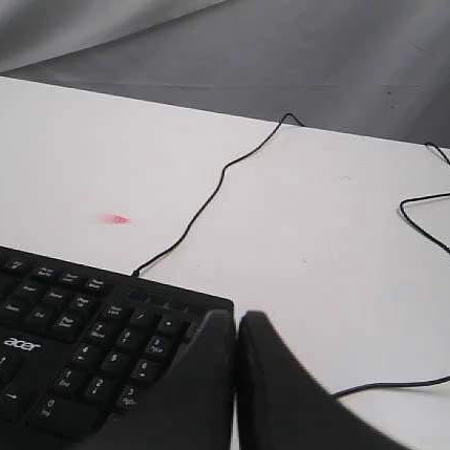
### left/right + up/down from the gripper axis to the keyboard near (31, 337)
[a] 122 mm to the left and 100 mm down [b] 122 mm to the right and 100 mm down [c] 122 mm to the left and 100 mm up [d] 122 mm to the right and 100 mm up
[a] 122 mm to the left and 100 mm down

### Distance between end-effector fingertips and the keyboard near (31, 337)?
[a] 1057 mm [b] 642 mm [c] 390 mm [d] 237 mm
[d] 237 mm

